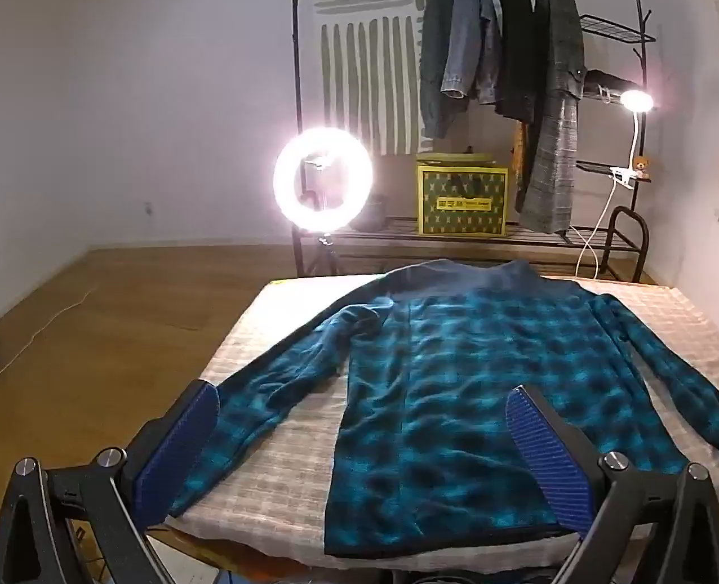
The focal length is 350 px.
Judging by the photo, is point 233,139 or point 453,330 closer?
point 453,330

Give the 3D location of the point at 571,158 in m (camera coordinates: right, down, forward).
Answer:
(0.701, -0.440, 0.934)

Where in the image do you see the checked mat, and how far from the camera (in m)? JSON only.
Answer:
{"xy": [268, 438], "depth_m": 0.454}

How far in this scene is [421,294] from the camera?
72.6 cm

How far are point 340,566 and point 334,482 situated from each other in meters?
0.106

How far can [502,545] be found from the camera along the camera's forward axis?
275mm

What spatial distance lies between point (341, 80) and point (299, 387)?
1.037 metres

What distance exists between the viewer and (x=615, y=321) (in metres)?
0.550

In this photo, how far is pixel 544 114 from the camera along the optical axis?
2.876ft

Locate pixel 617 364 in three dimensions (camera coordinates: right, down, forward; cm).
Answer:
(43.1, 12.2, 45.5)

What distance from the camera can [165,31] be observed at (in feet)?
4.168

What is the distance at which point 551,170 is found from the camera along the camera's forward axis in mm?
944

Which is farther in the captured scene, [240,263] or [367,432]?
[240,263]

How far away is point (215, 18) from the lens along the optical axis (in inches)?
48.32

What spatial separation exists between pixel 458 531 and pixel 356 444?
174mm

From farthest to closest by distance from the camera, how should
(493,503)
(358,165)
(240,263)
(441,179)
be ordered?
1. (240,263)
2. (441,179)
3. (358,165)
4. (493,503)

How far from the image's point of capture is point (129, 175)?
175.6cm

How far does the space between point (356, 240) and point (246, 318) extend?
732 mm

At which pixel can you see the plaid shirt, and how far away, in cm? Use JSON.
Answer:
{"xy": [460, 393], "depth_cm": 47.7}
